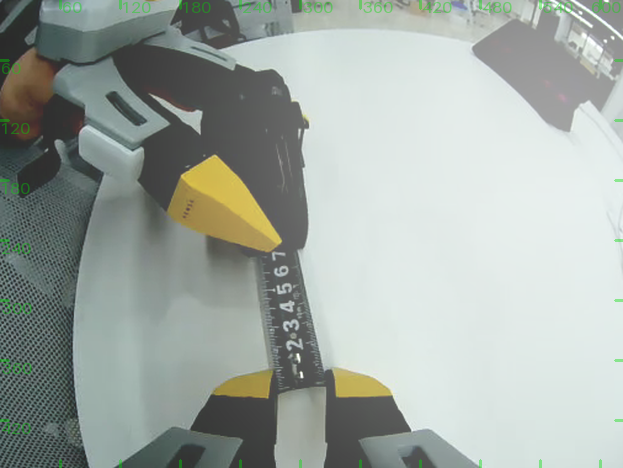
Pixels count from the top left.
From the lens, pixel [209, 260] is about 15.8 cm away.
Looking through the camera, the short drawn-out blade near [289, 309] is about 11.8 cm away.
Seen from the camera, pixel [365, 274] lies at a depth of 15.0 cm.
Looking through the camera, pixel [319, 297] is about 14.5 cm away.
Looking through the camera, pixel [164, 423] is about 10.8 cm away.
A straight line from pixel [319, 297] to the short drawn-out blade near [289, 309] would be 3.1 cm long.
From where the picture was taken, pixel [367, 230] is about 16.3 cm away.
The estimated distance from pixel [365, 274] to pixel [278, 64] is 28.1 cm.
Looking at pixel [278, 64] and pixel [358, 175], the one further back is pixel [278, 64].
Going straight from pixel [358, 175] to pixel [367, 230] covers 4.5 cm.
